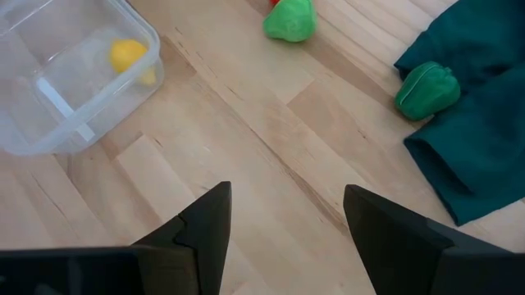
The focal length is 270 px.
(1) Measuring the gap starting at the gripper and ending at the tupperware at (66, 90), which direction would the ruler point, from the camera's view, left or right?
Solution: Left.
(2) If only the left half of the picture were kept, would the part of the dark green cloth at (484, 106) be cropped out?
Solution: Yes.
